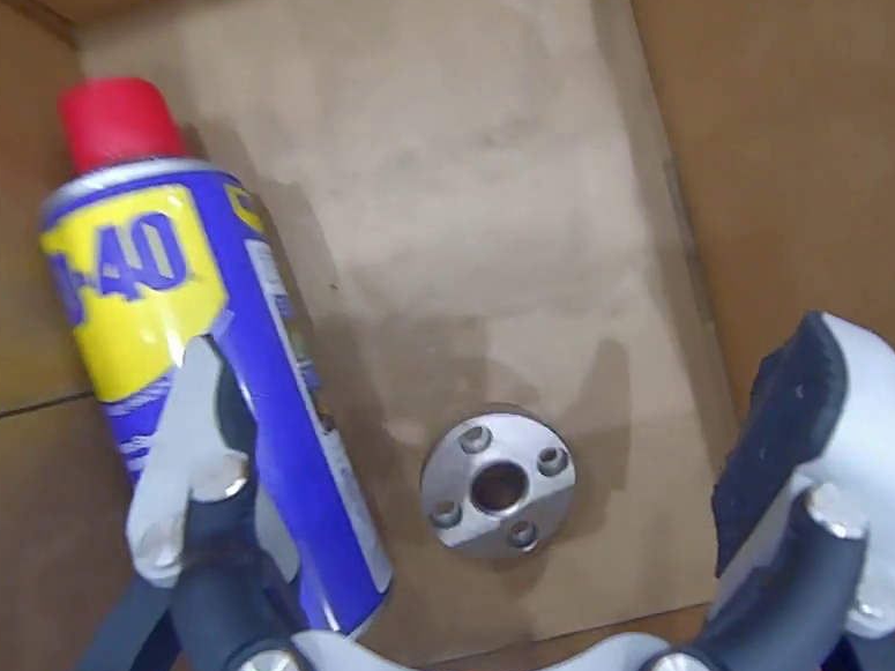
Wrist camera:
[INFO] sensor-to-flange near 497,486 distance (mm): 213
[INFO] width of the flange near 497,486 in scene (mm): 60
